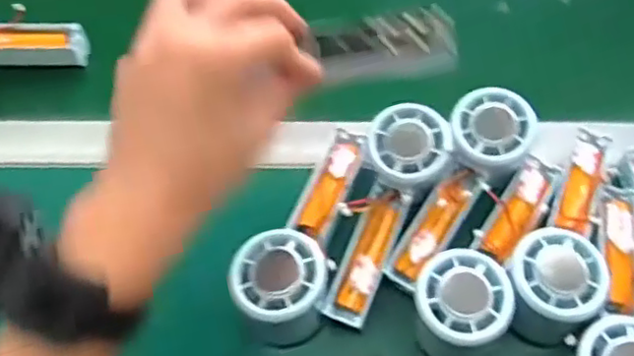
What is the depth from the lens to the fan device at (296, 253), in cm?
42.1
